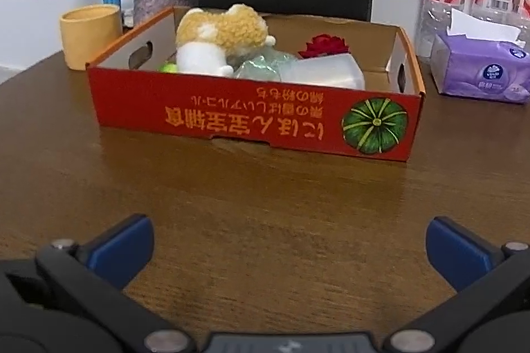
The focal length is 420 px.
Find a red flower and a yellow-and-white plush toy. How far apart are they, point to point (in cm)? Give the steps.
Red flower: pixel (323, 45), depth ~ 48.7 cm
Yellow-and-white plush toy: pixel (207, 37), depth ~ 44.4 cm
Offset across the image ~ 12.9 cm
Depth offset = 48.7 - 44.4 = 4.3 cm
Distance = sqrt(offset across the image**2 + depth offset**2) = sqrt(12.9**2 + 4.3**2) = 13.6 cm
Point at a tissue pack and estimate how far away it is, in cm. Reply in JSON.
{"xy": [467, 68], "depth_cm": 51.1}
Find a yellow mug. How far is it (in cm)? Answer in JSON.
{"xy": [89, 30], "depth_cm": 53.3}
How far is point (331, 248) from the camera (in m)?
0.291
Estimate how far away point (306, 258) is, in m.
0.282
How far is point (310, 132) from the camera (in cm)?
38.8
